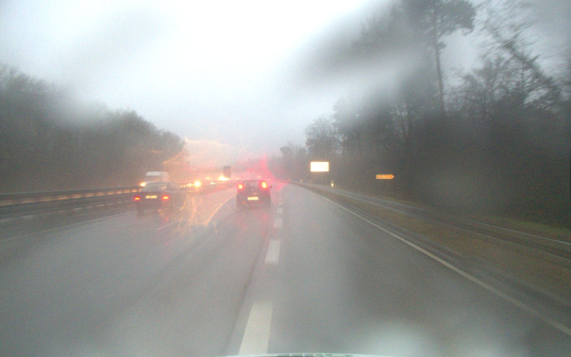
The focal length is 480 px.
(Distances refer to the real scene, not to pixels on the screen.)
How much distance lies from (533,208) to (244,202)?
12.1 m

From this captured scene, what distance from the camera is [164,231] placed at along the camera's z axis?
19.9 meters

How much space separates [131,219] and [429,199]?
2055 cm

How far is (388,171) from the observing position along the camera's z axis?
43012mm

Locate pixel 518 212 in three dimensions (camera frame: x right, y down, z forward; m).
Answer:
(9.58, 1.47, 20.14)

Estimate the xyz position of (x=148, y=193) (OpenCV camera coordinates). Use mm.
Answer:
(-5859, 696, 19875)

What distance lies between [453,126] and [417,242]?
66.6ft

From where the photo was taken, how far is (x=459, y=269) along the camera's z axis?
27.6 feet

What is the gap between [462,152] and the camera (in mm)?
27931

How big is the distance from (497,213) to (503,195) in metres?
1.41

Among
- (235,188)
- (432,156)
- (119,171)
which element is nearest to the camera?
(119,171)

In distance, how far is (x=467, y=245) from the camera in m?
11.0

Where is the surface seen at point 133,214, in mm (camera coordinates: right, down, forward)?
(-6439, 1533, 19798)

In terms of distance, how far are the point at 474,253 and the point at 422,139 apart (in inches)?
904

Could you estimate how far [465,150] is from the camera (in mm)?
27670

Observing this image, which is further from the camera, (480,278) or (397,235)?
(397,235)

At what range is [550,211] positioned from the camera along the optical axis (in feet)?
57.5

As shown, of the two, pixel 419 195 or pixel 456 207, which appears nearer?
pixel 456 207

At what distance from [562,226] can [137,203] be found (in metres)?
16.0

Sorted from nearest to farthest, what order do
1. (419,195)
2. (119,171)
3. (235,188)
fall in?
(119,171), (235,188), (419,195)

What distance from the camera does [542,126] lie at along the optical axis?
18082 mm

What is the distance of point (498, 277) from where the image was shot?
779 centimetres

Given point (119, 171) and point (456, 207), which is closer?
point (119, 171)
